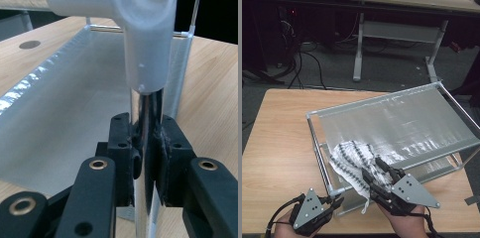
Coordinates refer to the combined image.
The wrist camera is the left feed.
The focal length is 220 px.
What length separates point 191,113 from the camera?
0.974 ft

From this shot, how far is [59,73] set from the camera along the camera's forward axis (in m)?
0.398

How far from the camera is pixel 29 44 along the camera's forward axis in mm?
516

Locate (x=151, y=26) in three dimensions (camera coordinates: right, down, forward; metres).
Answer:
(0.009, -0.026, 0.060)

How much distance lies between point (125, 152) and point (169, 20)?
1.77 inches

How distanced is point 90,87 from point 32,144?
137mm

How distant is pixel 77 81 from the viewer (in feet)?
1.223

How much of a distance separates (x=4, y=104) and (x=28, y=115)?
5.5cm

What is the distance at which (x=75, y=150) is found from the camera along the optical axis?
0.256 meters

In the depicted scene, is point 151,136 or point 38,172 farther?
point 38,172

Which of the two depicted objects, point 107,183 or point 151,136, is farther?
point 151,136

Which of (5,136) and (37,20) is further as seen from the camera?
(37,20)

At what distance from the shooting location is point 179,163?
0.251ft

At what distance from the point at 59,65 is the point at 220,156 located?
1.086 ft

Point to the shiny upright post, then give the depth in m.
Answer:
(146, 105), 0.077 m

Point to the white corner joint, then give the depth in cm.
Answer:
(143,45), 6.3 cm

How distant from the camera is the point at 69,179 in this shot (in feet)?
0.742

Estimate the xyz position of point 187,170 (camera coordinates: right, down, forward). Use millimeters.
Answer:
(24, 18, 74)

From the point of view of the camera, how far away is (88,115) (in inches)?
11.96
